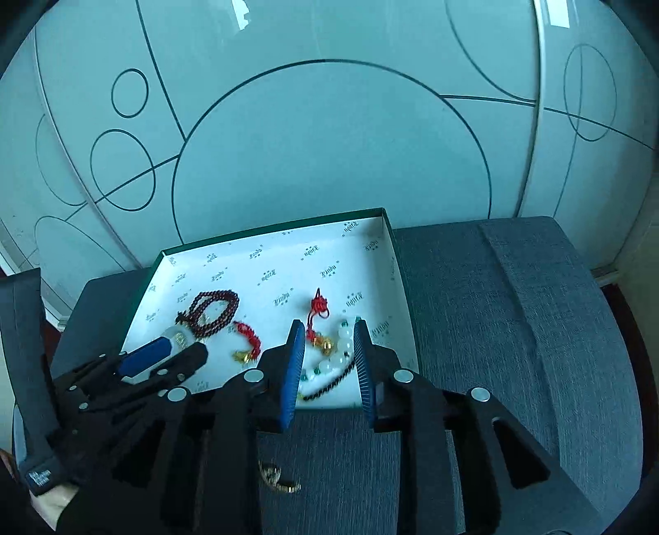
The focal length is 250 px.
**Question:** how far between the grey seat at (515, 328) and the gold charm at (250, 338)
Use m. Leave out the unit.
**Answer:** 0.261

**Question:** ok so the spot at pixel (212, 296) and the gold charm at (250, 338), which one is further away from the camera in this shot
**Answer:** spot at pixel (212, 296)

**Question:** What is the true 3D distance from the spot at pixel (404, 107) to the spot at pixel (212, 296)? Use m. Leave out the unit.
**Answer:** 0.310

